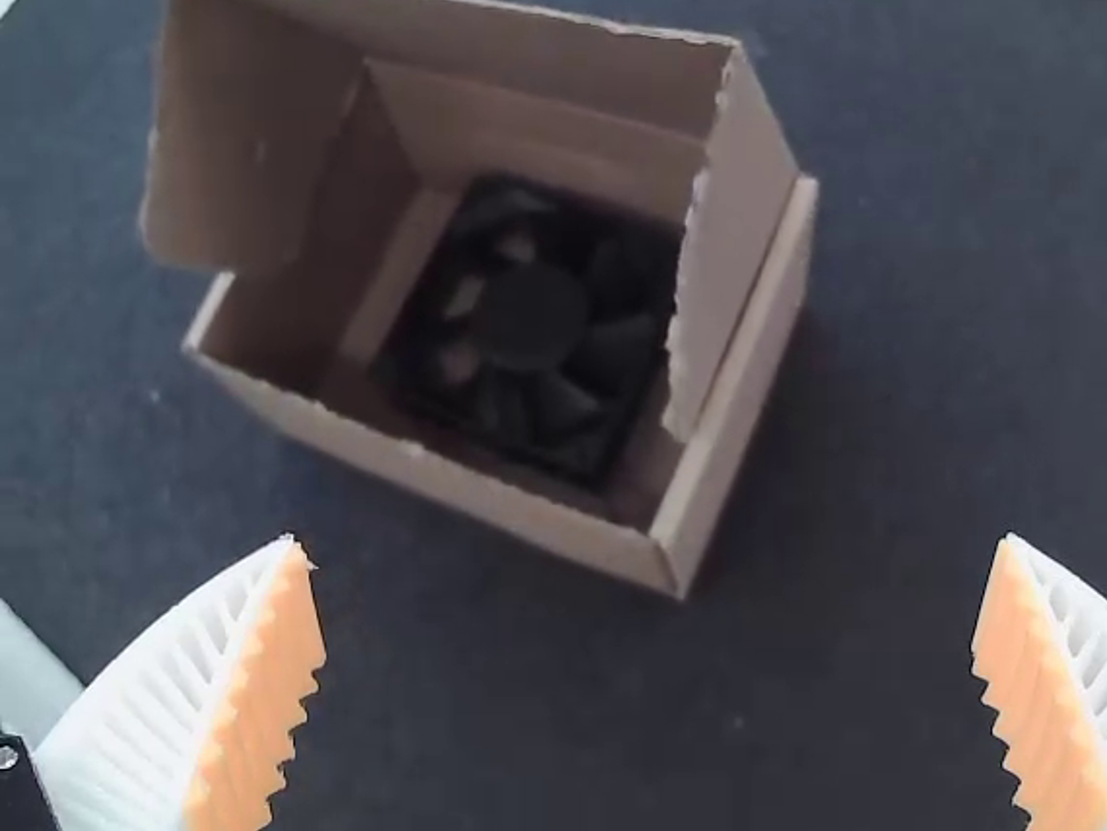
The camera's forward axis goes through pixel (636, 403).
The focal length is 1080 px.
> Measured from the camera, what are the coordinates of the fan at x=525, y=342 along x right, y down, z forward? Please use mm.
-39, -22, 377
